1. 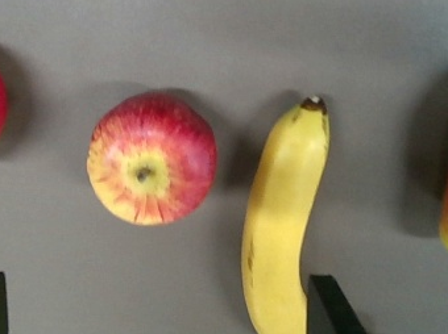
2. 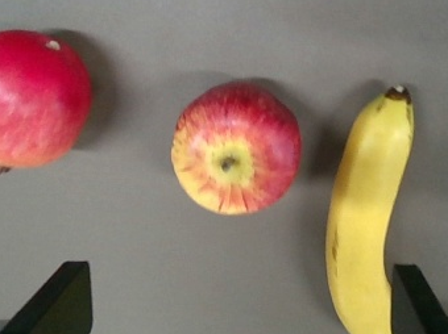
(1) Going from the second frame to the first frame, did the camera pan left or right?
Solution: Right.
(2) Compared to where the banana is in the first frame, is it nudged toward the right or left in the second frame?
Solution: Right.
